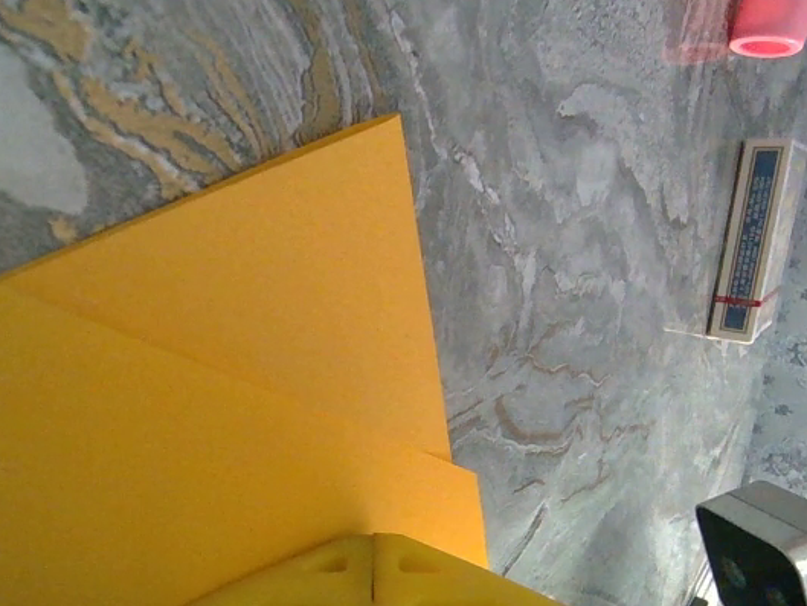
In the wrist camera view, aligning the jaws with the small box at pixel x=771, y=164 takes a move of seven inches right and one inch up.
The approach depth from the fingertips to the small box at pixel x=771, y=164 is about eight inches.
